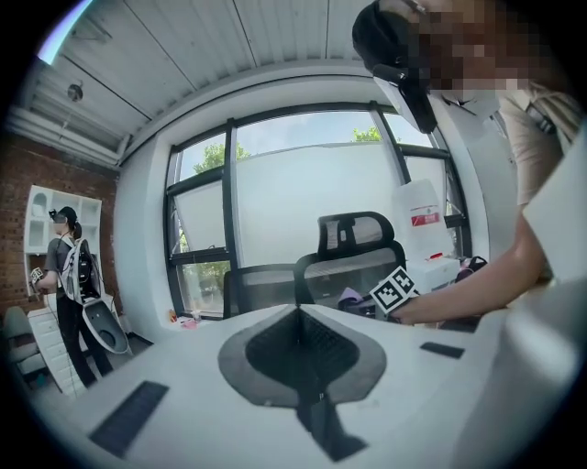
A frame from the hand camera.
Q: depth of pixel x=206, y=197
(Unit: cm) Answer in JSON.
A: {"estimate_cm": 139.6}
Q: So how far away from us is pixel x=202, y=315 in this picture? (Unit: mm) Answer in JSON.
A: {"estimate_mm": 1287}
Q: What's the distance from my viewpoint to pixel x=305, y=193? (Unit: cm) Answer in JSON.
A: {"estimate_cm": 126.6}
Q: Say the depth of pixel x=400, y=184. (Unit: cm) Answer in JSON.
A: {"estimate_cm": 115.0}
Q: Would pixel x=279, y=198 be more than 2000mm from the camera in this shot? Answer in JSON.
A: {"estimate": false}
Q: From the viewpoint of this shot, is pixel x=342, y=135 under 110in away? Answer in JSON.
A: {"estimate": true}
